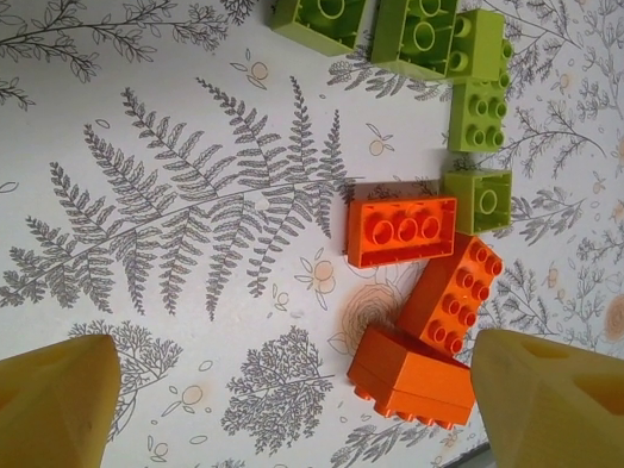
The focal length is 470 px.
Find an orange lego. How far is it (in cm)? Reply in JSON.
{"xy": [412, 376], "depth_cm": 22.2}
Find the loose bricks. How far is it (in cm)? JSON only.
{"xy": [369, 232], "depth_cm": 22.4}
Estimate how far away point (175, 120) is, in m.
0.185
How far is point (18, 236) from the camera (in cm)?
16.3
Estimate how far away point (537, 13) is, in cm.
28.1
